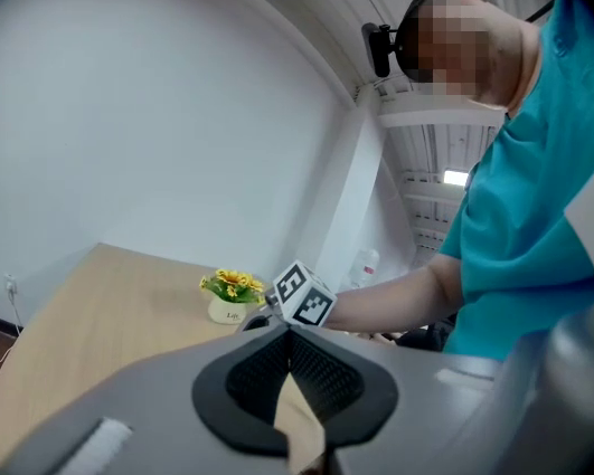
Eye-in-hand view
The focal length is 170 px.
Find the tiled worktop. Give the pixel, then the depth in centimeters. not in this picture
